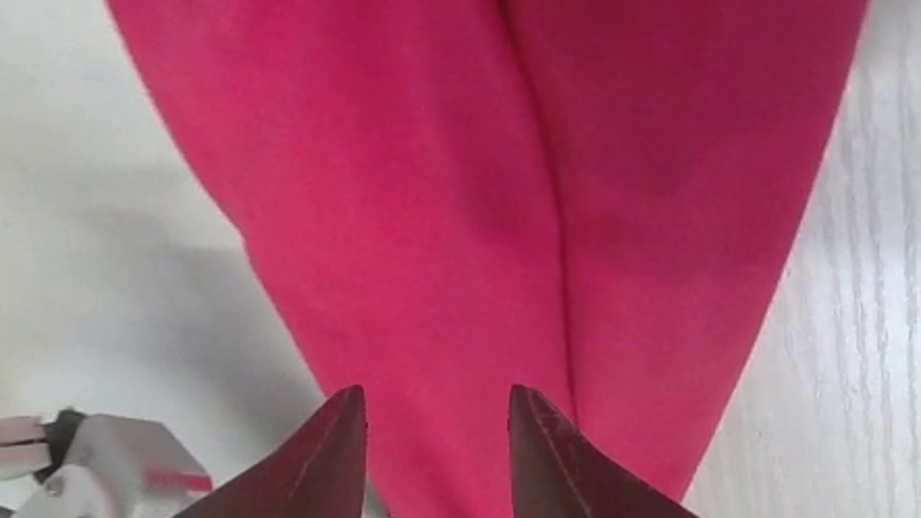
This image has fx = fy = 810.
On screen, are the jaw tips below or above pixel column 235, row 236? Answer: below
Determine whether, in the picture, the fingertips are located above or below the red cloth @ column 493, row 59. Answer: below
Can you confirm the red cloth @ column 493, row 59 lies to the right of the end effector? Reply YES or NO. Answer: YES
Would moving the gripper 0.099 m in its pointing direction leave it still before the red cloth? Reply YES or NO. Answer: NO
